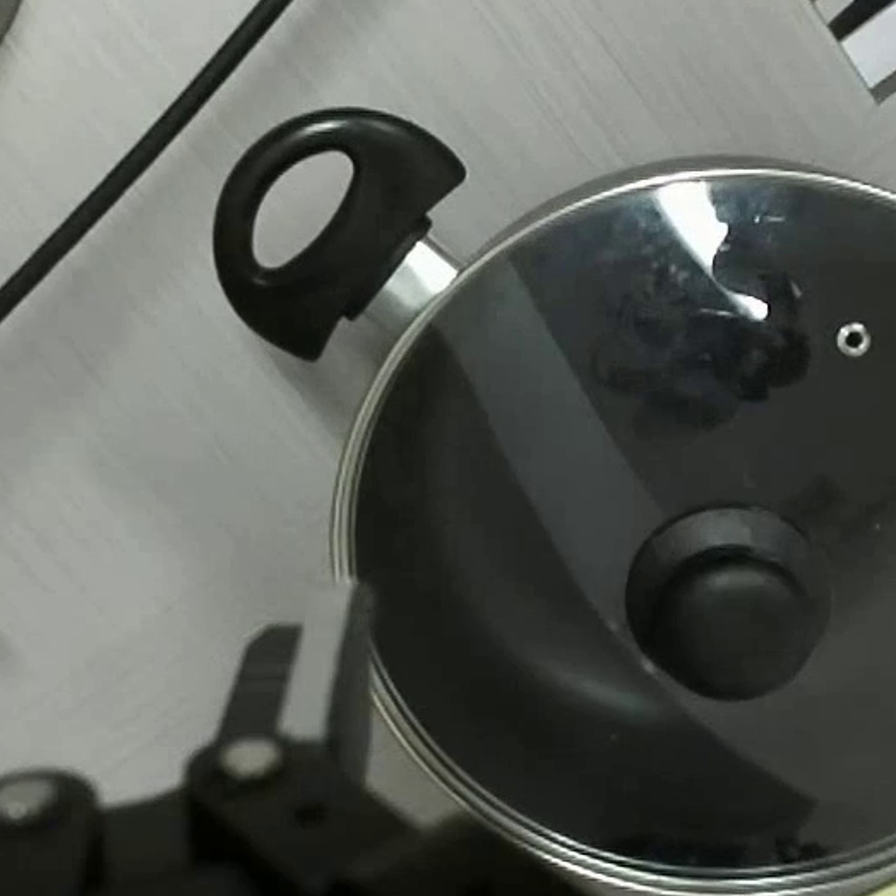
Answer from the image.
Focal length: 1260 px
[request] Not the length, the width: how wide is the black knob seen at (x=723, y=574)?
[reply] 56 millimetres.
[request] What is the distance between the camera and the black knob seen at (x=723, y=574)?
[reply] 356 millimetres.
